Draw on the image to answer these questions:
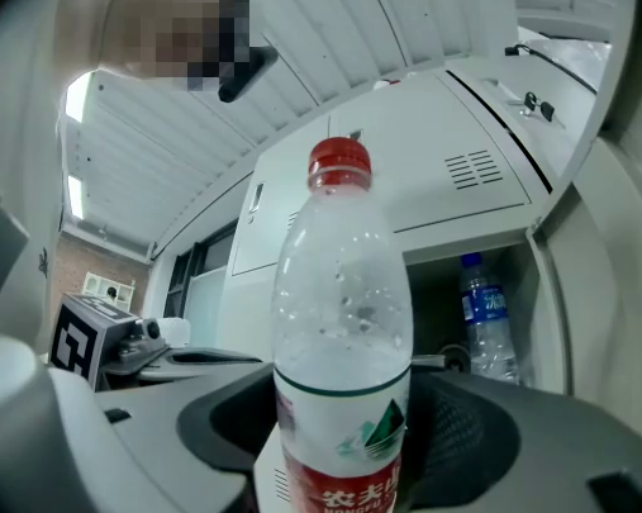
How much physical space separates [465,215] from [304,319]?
231 millimetres

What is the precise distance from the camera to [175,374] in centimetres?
12.1

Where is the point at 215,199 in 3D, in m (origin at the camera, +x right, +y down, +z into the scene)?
(-1.189, -0.651, 2.030)

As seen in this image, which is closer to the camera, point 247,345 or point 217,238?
point 247,345

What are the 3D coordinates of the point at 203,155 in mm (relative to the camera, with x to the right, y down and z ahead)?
(-1211, -1041, 1724)

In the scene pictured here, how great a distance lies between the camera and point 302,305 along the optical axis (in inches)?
2.41

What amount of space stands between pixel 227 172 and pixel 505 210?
236.6 centimetres

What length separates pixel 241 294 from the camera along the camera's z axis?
0.38m

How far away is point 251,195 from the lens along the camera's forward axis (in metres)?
0.53

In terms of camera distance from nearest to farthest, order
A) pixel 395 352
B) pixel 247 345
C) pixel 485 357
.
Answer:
1. pixel 395 352
2. pixel 485 357
3. pixel 247 345

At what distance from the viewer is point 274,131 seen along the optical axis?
1.56 meters

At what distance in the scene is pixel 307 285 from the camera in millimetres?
62

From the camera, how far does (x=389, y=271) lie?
0.201 feet

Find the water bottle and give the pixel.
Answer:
(342, 331)

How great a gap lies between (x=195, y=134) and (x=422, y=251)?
214.6 centimetres

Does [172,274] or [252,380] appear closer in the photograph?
[252,380]

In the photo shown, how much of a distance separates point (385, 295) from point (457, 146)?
0.30 metres

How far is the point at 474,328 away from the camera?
205 millimetres
